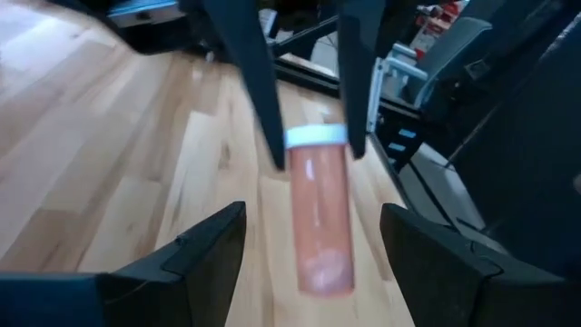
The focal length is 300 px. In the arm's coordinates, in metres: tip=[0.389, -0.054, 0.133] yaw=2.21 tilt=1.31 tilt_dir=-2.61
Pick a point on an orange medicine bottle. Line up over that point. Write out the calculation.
Orange medicine bottle: at (315, 141)
Spot straight below the gripper: (319, 217)
Gap right in the picture ≈ -0.009 m
Gap up in the picture ≈ 0.016 m
Picture right, in the arm's axes = (cos(yaw), sin(yaw)) = (cos(2.21), sin(2.21)) = (-0.597, 0.803)
Picture up, in the arm's axes = (-sin(yaw), cos(yaw)) = (-0.803, -0.597)
Move = gap right × picture right + gap up × picture up = -0.009 × (-0.597, 0.803) + 0.016 × (-0.803, -0.597) = (-0.007, -0.017) m
Goal = tip + move = (0.389, -0.054) + (-0.007, -0.017) = (0.382, -0.071) m
Length of the move = √((-0.007)² + (-0.017)²) = 0.018 m
Lined up to begin with (within 0.02 m)? 0.018 < 0.02, so yes
